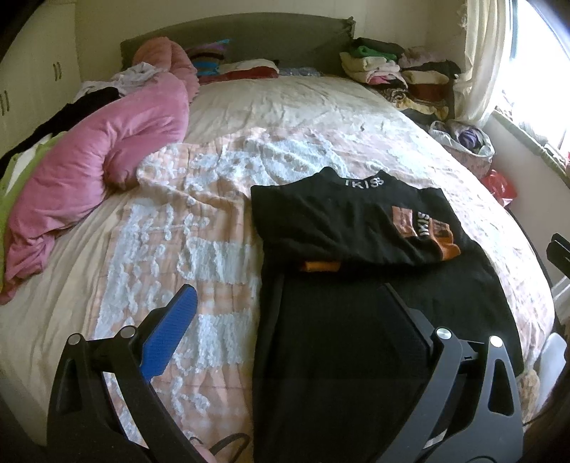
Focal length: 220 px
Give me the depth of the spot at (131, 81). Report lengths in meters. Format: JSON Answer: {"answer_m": 0.606}
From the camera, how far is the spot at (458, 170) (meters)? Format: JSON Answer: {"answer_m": 0.519}
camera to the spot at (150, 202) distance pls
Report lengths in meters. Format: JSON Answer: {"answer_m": 0.372}
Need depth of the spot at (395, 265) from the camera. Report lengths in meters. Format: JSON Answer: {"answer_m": 0.270}
